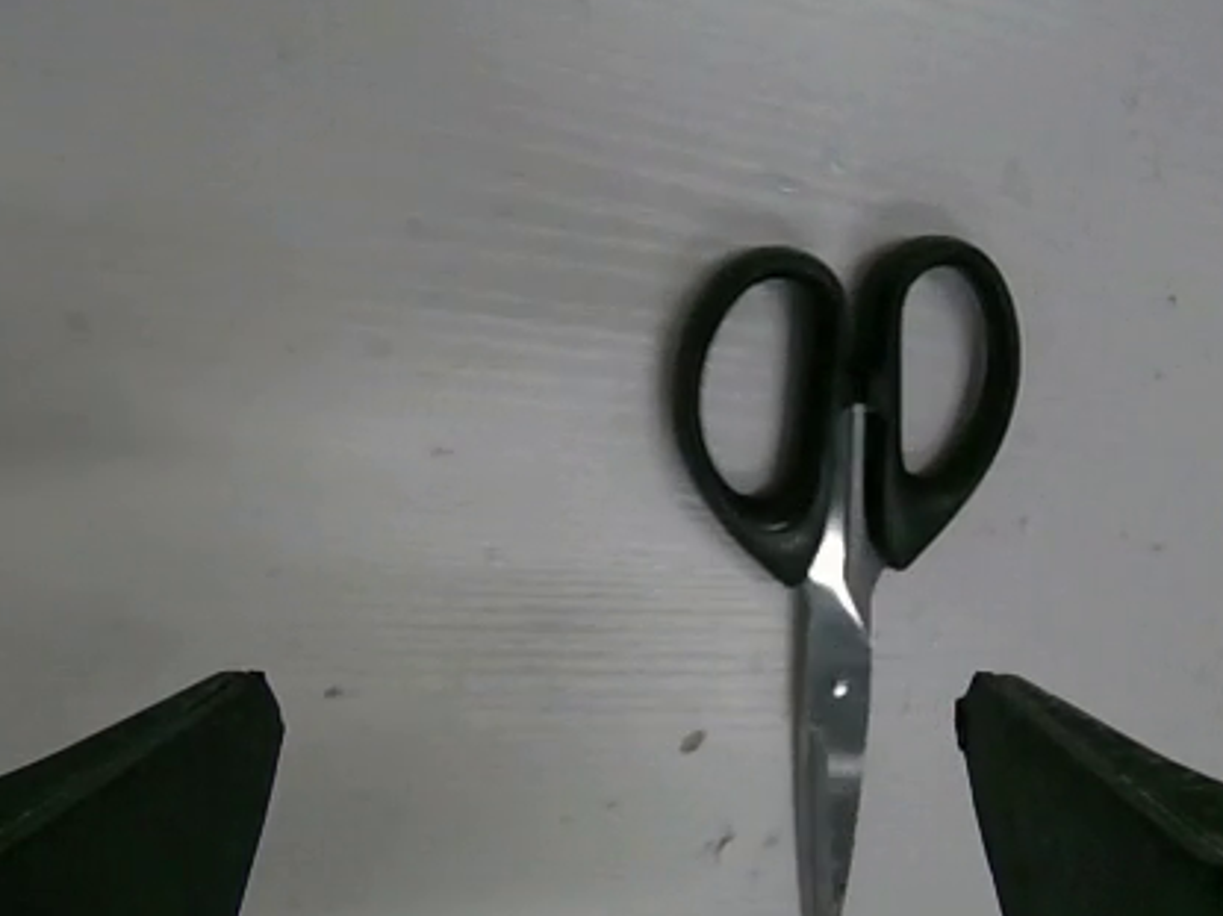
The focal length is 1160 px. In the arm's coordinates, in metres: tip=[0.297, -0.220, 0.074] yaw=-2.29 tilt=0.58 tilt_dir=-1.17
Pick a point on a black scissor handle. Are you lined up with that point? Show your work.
Black scissor handle: at (776, 522)
Where the gripper would land: (533, 544)
Gap right in the picture ≈ 0.043 m
Gap up in the picture ≈ 0.001 m
Picture right, in the arm's axes = (cos(yaw), sin(yaw)) = (cos(-2.29), sin(-2.29)) = (-0.659, -0.752)
Picture up, in the arm's axes = (-sin(yaw), cos(yaw)) = (0.752, -0.659)
Move = gap right × picture right + gap up × picture up = 0.043 × (-0.659, -0.752) + 0.001 × (0.752, -0.659) = (-0.028, -0.033) m
New position = tip + move = (0.297, -0.220) + (-0.028, -0.033) = (0.269, -0.253) m
Length of the move = √((-0.028)² + (-0.033)²) = 0.043 m
Lined up (within 0.02 m)? 0.043 ≥ 0.02, so no
